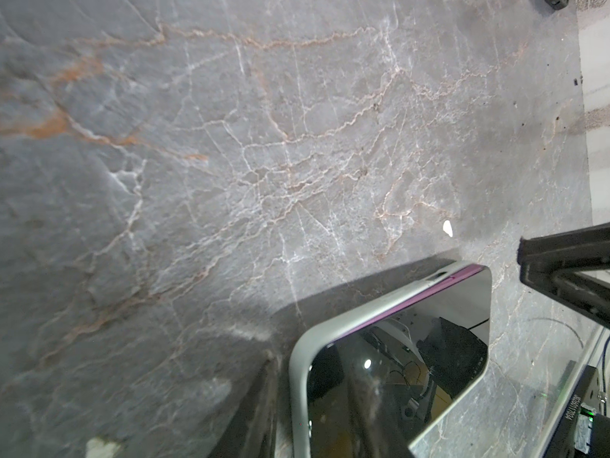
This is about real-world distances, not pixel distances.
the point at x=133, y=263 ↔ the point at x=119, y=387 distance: 3.3 cm.
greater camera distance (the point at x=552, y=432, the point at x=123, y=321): The point at x=552, y=432.
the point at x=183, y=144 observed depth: 8.4 cm.
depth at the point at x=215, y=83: 9.0 cm.
